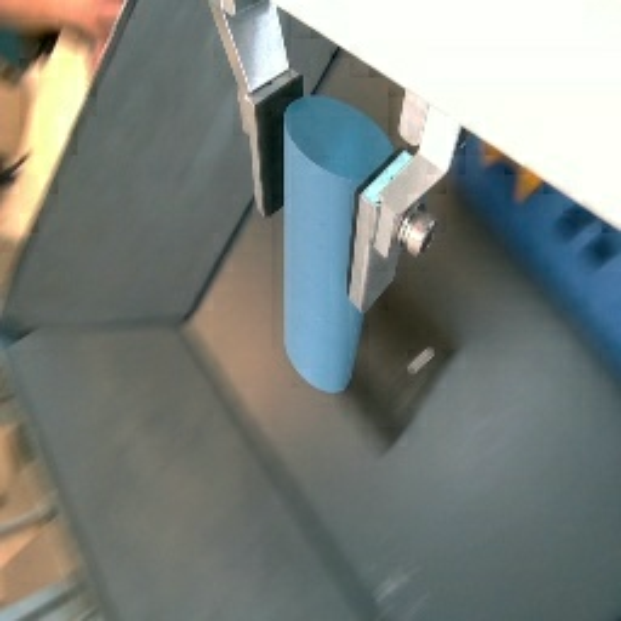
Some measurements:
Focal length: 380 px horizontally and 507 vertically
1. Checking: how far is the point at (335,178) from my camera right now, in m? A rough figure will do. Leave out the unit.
0.12
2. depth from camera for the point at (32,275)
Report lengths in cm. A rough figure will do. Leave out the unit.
49
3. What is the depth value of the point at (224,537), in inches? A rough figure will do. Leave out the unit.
16
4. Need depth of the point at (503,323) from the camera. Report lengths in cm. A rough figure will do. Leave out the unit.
37
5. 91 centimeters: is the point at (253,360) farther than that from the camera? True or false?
False.
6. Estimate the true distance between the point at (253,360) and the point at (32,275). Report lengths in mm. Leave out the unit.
300
